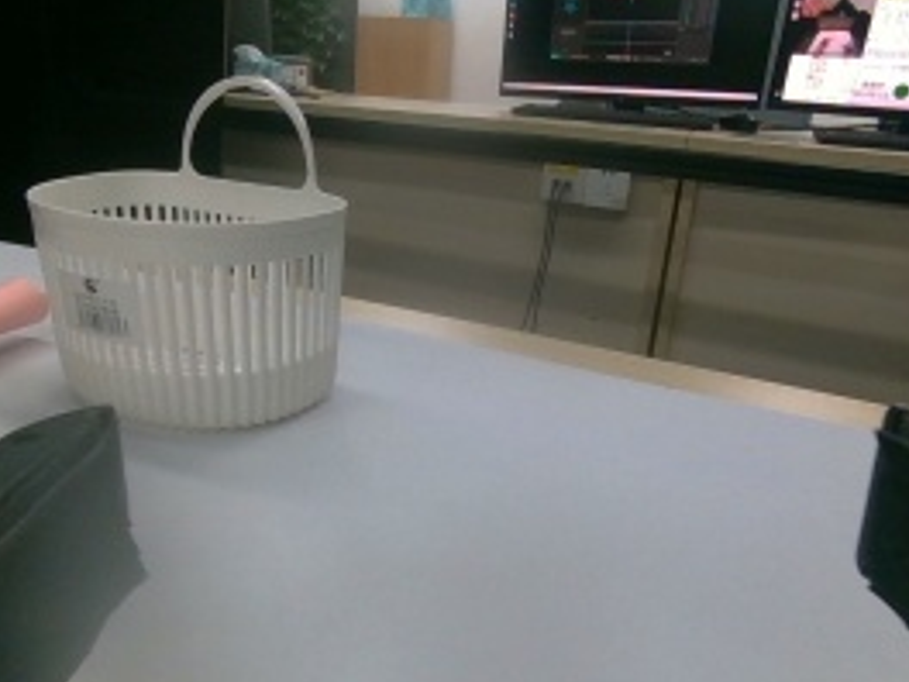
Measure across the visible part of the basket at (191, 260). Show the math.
True size ≈ 13.9 cm
Edge pixels: (49, 292), (342, 229)
Size in the image = sqrt((342 - 49)^2 + (292 - 229)^2) = 300 px
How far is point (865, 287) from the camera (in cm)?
134.4
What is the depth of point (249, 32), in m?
2.128
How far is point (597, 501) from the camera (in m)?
0.316
